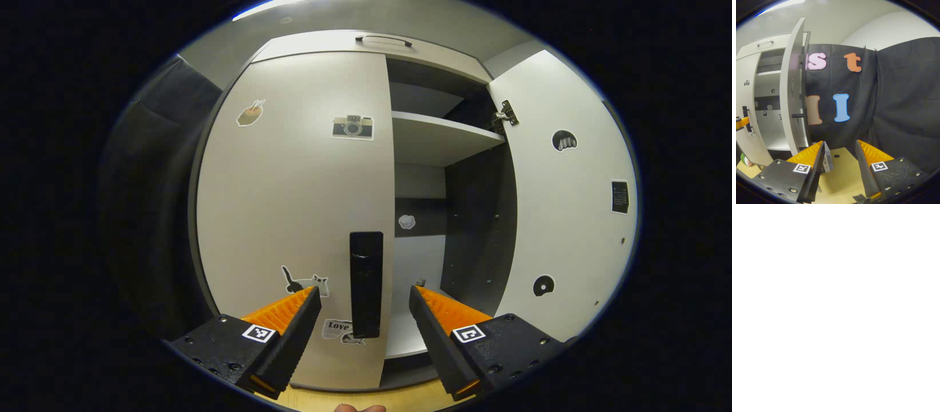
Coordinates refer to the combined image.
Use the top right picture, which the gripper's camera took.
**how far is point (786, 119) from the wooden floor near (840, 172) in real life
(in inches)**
25.1 in

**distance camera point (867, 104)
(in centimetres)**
87.2 cm

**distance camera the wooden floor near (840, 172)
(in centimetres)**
45.6 cm

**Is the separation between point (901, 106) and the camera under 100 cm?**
Yes

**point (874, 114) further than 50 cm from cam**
Yes

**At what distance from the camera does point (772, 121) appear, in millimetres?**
513 mm

